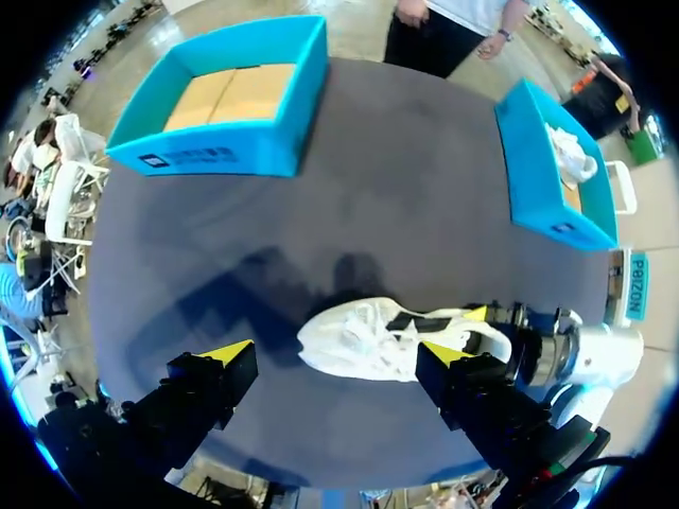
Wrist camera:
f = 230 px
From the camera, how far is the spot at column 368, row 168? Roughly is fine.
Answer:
34 cm.
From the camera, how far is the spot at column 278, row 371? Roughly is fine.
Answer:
32 cm.
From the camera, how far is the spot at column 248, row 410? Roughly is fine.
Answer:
31 cm.
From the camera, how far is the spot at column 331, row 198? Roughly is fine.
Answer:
33 cm.
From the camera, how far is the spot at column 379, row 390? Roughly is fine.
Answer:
32 cm.
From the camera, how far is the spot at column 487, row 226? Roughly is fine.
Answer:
34 cm.
